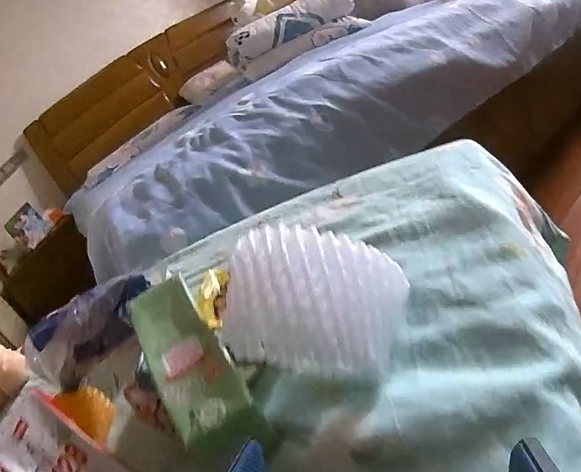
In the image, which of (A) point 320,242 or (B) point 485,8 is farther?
(B) point 485,8

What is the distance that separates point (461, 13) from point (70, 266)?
6.796 ft

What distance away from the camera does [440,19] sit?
86.4 centimetres

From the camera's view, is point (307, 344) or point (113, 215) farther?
point (113, 215)

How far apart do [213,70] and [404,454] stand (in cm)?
270.1

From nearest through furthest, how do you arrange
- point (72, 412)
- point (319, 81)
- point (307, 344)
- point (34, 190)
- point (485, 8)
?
1. point (307, 344)
2. point (72, 412)
3. point (319, 81)
4. point (485, 8)
5. point (34, 190)

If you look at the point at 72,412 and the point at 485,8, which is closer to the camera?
the point at 72,412

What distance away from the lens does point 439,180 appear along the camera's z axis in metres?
0.287

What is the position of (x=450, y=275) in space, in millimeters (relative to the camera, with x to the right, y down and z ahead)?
(80, 19, 206)

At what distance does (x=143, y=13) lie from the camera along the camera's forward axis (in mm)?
2462

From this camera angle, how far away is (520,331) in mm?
157

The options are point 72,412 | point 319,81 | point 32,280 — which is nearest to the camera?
point 72,412

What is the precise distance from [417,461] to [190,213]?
0.511 m

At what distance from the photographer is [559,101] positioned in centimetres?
108.7

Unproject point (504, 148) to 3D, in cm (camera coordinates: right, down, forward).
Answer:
(52.2, -24.3, 98.2)

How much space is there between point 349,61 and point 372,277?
674 millimetres

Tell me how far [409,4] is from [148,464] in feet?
7.552

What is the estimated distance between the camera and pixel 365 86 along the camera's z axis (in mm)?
716

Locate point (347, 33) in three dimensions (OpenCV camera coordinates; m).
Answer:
(0.199, -0.892, 1.724)

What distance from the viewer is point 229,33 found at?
2.668 m

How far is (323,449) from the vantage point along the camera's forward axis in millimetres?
160

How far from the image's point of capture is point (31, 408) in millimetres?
186

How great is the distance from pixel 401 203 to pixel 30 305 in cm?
228.8
